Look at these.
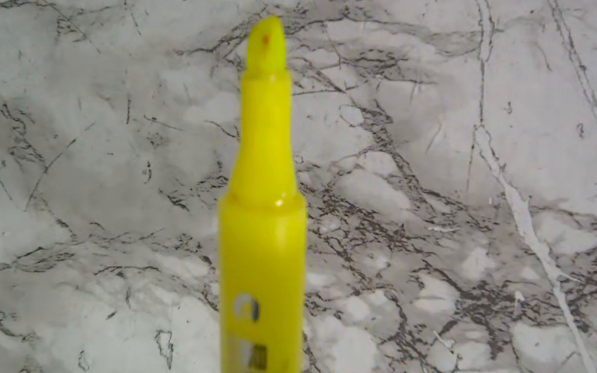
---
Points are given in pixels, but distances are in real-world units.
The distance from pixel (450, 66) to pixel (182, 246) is 5.9 inches.
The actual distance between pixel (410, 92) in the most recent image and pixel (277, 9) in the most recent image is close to 2.9 inches.
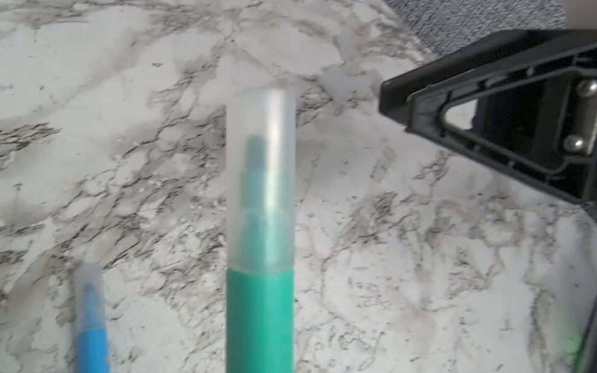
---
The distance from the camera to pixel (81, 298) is 8.7 inches.
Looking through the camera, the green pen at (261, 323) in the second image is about 3.2 inches away.
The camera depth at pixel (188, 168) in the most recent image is 12.3 inches.
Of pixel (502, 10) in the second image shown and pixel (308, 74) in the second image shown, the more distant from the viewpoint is pixel (502, 10) in the second image shown.
